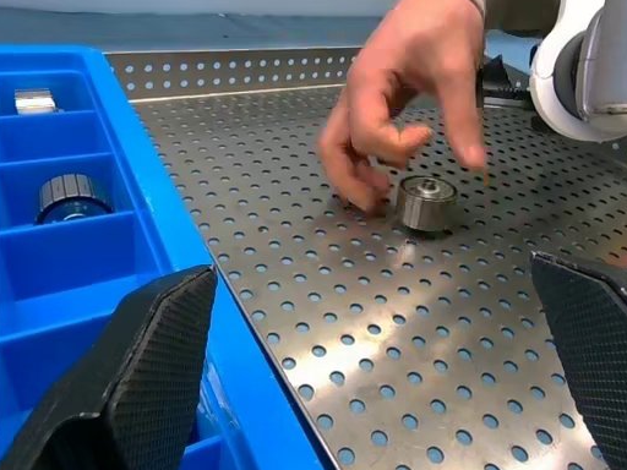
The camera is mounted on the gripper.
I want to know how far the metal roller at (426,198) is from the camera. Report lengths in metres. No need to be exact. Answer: 0.32 metres
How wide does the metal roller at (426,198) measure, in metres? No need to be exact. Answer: 0.04 metres
